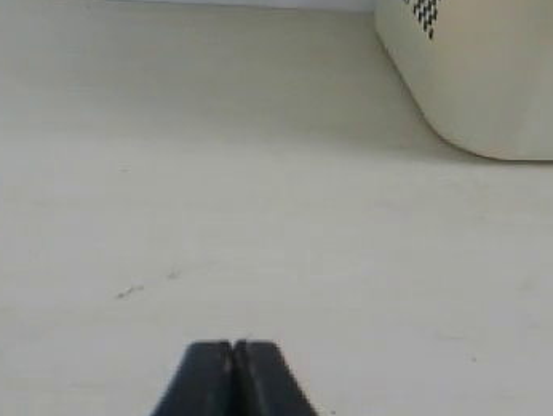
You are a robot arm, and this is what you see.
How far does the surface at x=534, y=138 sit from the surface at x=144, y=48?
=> 0.283 m
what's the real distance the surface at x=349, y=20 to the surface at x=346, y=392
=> 0.406 m
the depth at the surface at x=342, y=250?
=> 0.420 m
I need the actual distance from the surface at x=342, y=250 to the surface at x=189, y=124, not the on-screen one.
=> 0.147 m
